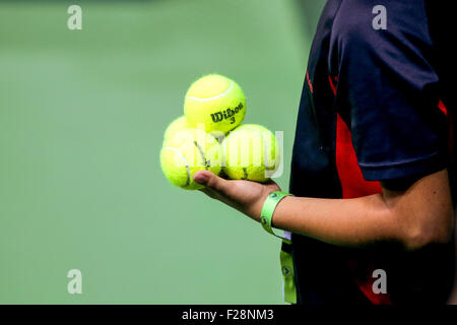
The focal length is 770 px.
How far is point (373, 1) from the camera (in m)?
0.658
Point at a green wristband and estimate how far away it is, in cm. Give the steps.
Location: (270, 211)
Endpoints: (269, 233), (273, 192)
Span in the image = √((273 − 269)² + (233 − 192)²) = 41 px
True span ≈ 4.1 cm
Distance = focal length × true span ÷ span in the image = 770 × 4.1 ÷ 41 = 77.0 cm
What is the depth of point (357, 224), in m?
0.706
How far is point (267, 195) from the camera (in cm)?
79.8
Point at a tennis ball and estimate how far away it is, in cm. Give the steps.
Location: (214, 104)
Endpoints: (184, 102), (245, 107)
Span in the image = √((245 − 184)² + (107 − 102)²) = 61 px
True span ≈ 6.9 cm
Distance = focal length × true span ÷ span in the image = 770 × 6.9 ÷ 61 = 87.1 cm
